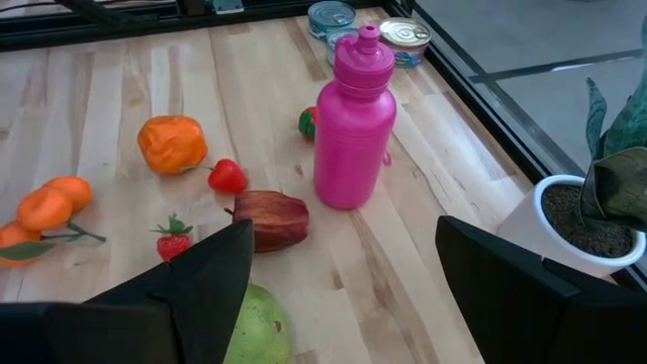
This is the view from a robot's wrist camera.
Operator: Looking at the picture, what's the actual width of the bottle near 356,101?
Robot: 6.7 cm
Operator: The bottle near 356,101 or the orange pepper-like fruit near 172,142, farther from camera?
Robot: The orange pepper-like fruit
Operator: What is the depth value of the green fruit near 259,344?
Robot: 23.3 cm
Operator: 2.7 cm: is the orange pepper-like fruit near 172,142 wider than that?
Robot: Yes
